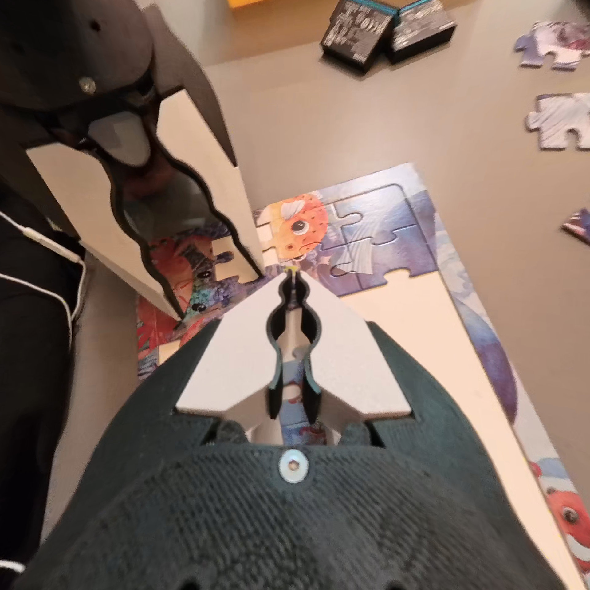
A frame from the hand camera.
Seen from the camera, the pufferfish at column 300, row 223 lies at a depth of 17.7 cm.
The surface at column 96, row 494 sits 4.9 cm from the camera.
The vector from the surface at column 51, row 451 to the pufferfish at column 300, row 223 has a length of 22.0 cm.
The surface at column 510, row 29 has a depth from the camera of 19.7 cm.
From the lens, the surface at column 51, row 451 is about 15.7 cm away.
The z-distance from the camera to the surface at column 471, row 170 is 16.8 cm.
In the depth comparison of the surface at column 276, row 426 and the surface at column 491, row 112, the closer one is the surface at column 276, row 426.
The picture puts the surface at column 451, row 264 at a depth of 15.2 cm.
